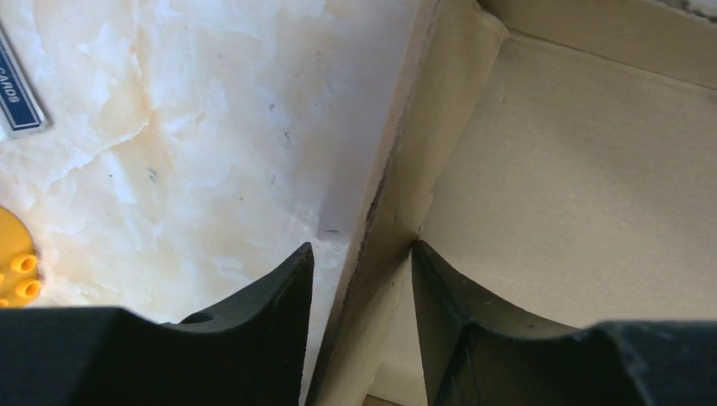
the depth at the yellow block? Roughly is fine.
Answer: 18 centimeters
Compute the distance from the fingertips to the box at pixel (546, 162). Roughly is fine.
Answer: 8 centimeters
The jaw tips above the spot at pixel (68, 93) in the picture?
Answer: no
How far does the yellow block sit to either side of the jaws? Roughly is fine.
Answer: 17 centimeters to the left
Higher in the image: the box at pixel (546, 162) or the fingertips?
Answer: the box at pixel (546, 162)
